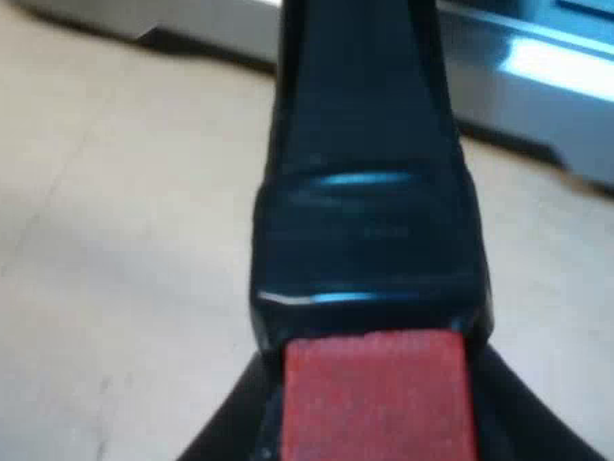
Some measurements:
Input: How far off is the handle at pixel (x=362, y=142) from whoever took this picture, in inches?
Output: 3.9 in
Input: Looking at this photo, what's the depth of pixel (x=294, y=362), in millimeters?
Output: 89 mm
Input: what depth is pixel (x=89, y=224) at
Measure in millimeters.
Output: 313 mm
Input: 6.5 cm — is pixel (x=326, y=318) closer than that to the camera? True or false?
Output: False
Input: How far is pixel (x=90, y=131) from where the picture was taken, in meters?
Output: 0.332 m
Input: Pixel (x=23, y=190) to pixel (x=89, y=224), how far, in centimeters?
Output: 3.1 cm
